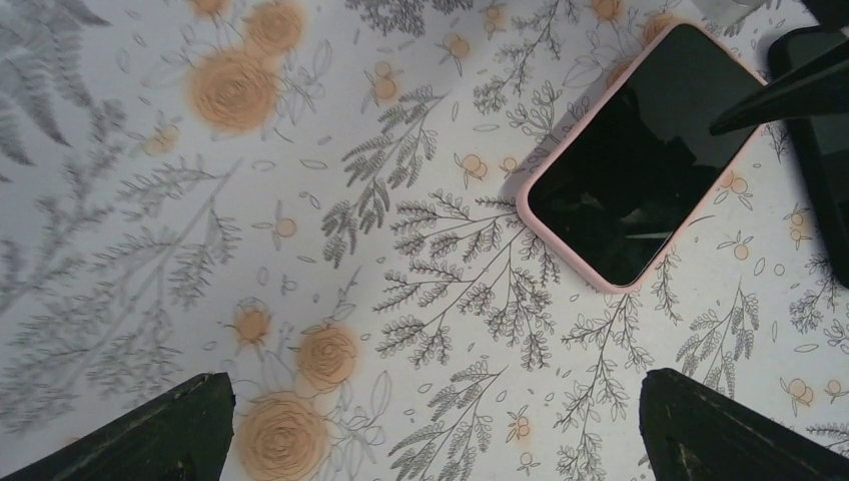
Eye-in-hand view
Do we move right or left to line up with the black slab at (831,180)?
right

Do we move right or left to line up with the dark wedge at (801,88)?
right

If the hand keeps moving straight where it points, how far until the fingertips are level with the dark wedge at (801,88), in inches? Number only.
4.3

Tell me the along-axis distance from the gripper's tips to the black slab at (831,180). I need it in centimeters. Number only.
15.2

